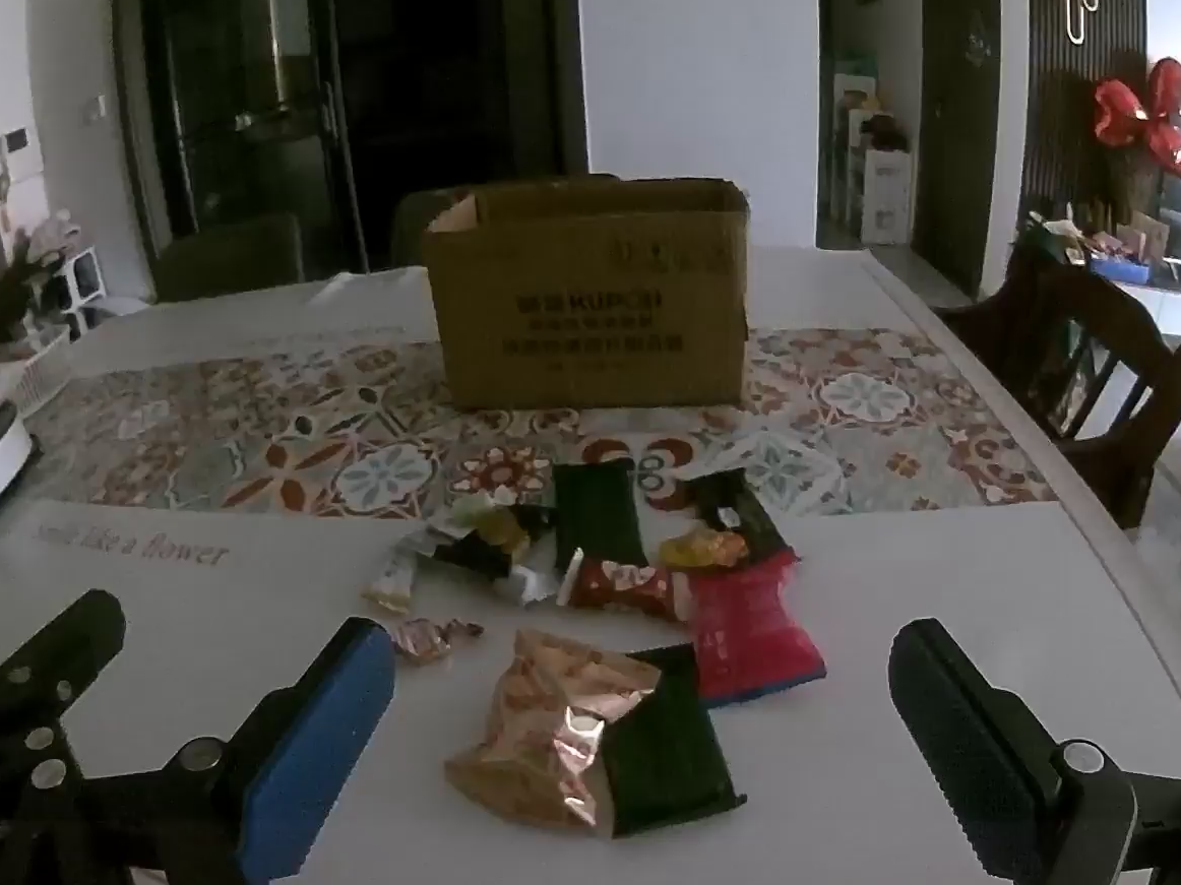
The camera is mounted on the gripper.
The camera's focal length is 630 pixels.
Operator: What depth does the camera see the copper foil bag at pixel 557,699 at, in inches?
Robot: Roughly 8.7 inches
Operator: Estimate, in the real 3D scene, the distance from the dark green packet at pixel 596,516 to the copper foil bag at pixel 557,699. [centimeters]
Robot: Roughly 14.5 centimeters
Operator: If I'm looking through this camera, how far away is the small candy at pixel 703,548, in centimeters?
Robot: Roughly 31.8 centimeters
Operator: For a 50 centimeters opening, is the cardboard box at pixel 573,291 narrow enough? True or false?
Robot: True
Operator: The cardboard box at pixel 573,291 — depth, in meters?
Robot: Roughly 0.424 meters
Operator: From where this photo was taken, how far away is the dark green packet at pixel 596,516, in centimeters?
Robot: Roughly 35.6 centimeters
